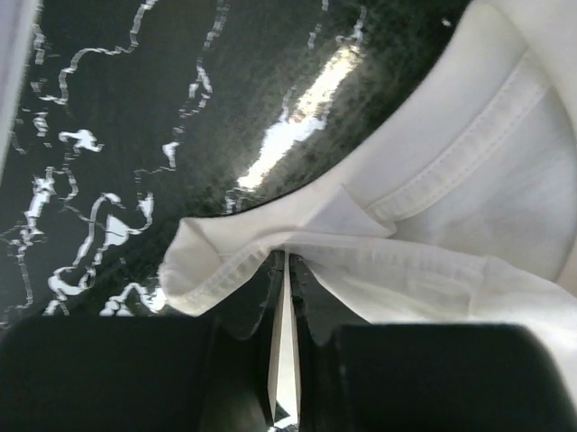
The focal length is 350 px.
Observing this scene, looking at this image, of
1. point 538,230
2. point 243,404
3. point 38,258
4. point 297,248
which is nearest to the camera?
point 243,404

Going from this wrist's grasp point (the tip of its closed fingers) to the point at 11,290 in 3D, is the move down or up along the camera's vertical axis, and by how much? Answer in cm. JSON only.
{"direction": "down", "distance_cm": 3.1}

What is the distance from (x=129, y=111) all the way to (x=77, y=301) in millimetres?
140

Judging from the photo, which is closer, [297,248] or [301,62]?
[301,62]

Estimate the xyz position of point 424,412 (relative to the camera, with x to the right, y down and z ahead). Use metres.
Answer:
(0.011, 0.017, 0.030)

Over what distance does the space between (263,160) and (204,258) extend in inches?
2.39

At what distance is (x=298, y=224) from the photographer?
0.475 feet

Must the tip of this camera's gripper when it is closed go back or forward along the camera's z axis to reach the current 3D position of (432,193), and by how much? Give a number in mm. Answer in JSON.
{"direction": "back", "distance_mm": 26}

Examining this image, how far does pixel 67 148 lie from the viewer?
0.171 m

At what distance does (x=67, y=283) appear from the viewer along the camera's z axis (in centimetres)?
21.8

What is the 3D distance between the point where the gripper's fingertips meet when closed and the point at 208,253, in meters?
0.042

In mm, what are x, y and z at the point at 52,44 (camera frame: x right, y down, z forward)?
(-102, -75, 149)

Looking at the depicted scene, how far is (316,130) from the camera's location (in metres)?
0.127

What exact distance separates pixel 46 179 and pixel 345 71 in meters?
0.166

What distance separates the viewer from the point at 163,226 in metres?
0.171

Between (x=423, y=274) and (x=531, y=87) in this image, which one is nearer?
(x=531, y=87)

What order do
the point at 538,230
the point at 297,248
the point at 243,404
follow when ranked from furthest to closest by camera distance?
the point at 297,248, the point at 538,230, the point at 243,404

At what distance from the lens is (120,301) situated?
207 millimetres

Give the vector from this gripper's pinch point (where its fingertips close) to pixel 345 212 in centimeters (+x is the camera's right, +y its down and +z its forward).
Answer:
(2.3, -2.2, -1.4)

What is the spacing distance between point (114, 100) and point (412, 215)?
5.23 inches

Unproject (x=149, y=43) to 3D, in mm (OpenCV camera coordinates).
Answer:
(-54, -68, 134)

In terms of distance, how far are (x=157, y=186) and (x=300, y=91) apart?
0.082 meters

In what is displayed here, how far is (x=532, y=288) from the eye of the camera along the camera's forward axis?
4.72 inches

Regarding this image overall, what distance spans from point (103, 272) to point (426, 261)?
174mm

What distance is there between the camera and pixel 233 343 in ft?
0.167

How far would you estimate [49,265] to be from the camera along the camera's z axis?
21.7cm

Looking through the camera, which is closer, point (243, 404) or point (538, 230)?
point (243, 404)
